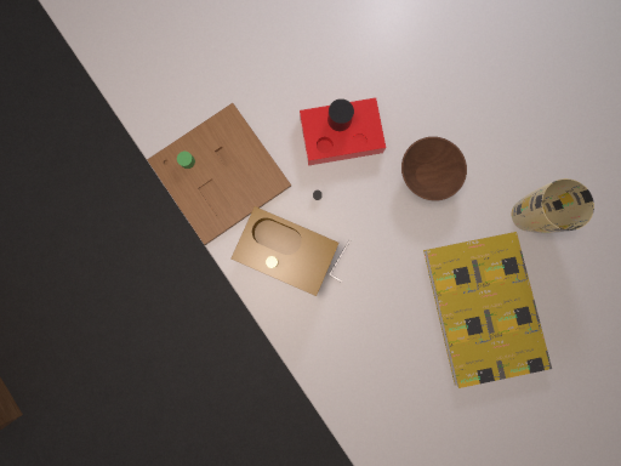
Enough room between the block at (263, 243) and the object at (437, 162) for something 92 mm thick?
yes

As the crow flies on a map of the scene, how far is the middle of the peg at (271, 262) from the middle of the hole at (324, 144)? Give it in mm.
229 mm

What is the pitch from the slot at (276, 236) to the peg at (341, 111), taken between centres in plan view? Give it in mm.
242 mm

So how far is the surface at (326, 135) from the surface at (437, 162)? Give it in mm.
211 mm

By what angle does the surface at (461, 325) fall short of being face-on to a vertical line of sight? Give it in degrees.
0°

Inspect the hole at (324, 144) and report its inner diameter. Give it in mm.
31 mm

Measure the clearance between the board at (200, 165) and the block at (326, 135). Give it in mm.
48 mm

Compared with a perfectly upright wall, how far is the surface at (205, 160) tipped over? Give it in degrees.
90°

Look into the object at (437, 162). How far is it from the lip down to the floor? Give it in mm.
43 mm

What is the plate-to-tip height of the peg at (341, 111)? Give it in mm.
37 mm

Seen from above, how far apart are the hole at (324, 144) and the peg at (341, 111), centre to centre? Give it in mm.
55 mm

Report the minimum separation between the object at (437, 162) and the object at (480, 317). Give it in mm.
83 mm

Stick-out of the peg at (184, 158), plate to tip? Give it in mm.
20 mm

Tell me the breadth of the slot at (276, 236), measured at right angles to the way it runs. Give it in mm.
46 mm

